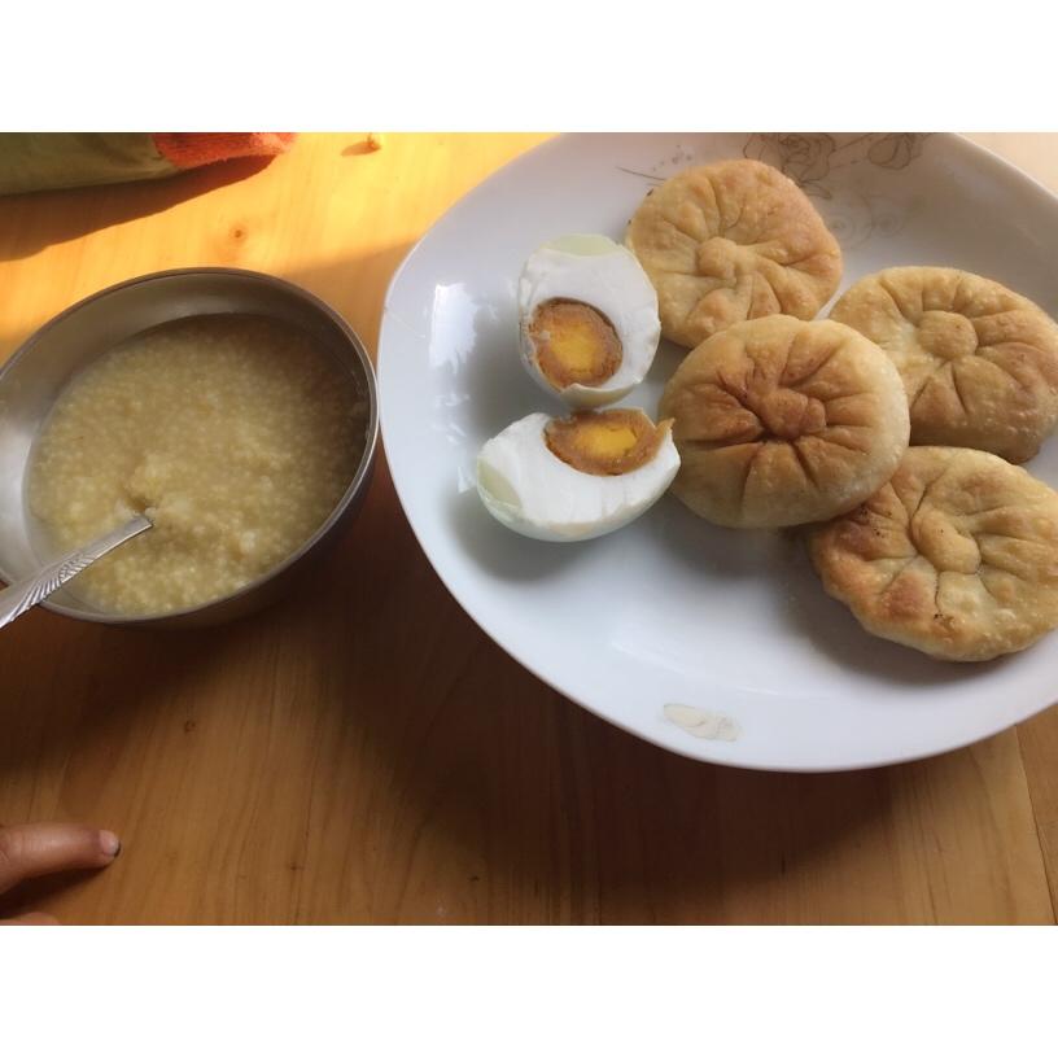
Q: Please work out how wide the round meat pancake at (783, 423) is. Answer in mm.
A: 71
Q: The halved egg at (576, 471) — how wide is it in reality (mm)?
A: 36
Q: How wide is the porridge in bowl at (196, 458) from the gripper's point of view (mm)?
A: 109
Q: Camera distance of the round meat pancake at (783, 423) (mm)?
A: 422
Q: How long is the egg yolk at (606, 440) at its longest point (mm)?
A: 36
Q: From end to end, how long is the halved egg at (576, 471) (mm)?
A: 60
